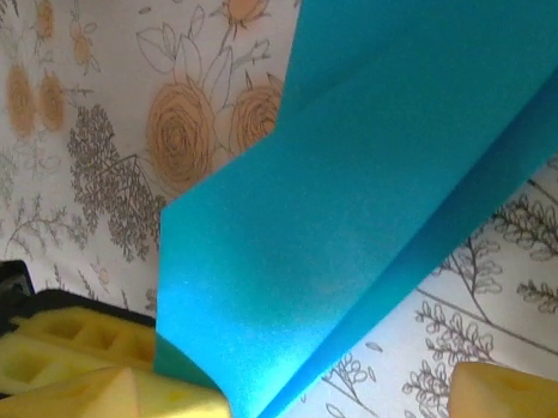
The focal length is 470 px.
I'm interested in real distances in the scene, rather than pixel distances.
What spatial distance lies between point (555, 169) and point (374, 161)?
35 mm

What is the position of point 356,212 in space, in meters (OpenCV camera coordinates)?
(0.017, 0.001, 0.104)

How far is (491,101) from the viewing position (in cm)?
8.6

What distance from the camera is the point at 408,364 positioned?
0.382ft

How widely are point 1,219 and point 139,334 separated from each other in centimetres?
22.6

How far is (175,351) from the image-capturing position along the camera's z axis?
12.1cm

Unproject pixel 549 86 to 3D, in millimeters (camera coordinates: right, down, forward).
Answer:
(50, -22, 84)

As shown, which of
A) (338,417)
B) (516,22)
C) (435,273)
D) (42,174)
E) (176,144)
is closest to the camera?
(516,22)

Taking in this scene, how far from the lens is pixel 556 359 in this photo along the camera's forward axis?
93 millimetres

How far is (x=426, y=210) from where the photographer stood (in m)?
0.10

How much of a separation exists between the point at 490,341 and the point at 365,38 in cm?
7.4

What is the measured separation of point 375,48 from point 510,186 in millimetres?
43

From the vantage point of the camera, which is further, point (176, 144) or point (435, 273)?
point (176, 144)

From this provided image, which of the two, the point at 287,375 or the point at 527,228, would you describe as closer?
the point at 527,228

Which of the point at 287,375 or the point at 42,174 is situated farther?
the point at 42,174

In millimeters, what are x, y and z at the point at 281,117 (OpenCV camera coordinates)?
(1, -25, 130)

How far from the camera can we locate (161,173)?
178 mm

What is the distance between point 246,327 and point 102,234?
0.419 feet

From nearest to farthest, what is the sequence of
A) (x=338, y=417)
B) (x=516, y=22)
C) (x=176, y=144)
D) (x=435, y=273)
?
(x=516, y=22) → (x=435, y=273) → (x=338, y=417) → (x=176, y=144)

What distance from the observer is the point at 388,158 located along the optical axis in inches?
3.96

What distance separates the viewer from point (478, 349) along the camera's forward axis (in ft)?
0.34

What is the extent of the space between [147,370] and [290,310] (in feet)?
0.14

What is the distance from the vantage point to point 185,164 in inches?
6.59
